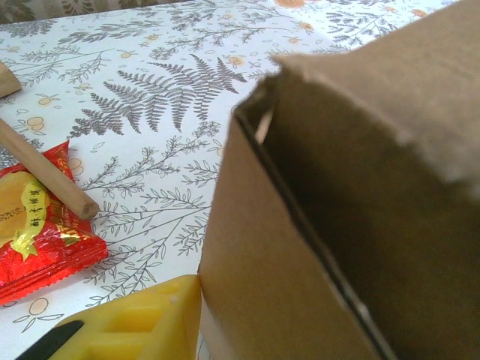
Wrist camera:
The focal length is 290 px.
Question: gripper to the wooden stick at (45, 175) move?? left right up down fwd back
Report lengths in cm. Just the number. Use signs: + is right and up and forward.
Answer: -12, +0, +8

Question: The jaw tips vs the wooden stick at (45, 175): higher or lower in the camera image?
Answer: Lower

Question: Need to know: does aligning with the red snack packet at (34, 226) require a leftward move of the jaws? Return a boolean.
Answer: True

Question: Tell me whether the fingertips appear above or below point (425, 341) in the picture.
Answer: Above

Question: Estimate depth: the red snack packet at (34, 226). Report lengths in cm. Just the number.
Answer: 14

